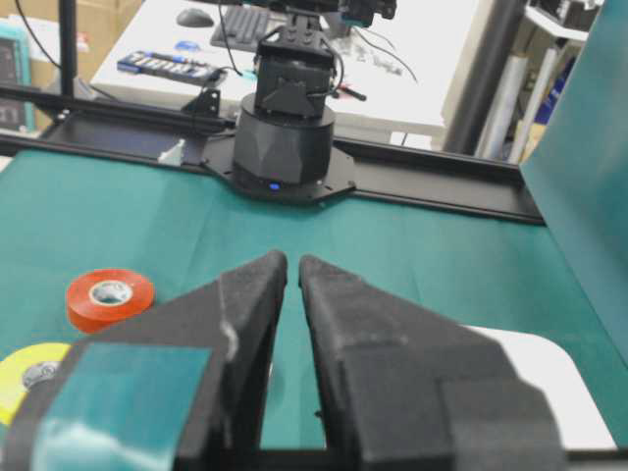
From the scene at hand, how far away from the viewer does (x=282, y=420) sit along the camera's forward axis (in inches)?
19.47

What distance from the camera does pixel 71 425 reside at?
76 mm

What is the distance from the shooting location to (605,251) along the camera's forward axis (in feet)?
2.319

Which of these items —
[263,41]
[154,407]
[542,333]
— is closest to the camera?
[154,407]

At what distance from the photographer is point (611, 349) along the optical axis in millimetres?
654

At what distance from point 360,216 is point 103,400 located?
2.422 feet

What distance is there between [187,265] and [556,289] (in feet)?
1.380

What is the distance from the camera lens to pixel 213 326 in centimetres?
9.7

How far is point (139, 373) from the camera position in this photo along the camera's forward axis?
0.261ft

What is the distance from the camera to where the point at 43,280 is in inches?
23.24

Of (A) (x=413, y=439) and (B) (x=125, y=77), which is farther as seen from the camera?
(B) (x=125, y=77)

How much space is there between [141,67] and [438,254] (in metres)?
0.742

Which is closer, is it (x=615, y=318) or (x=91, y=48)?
(x=615, y=318)

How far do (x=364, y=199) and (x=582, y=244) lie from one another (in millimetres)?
274

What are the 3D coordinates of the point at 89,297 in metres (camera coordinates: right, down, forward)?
(-0.190, 0.047, 0.550)

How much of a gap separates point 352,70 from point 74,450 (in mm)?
1484

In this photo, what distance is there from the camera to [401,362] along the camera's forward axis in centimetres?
8.4

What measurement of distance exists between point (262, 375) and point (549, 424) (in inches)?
2.52

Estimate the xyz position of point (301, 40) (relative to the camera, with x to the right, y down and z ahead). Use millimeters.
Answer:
(-9, -234, 733)

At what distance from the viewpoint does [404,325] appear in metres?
0.098

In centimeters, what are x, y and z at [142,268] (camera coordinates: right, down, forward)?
(-16.6, 2.5, 63.4)

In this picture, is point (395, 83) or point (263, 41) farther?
point (395, 83)

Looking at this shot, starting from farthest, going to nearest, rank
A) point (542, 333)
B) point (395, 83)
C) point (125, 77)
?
point (395, 83), point (125, 77), point (542, 333)
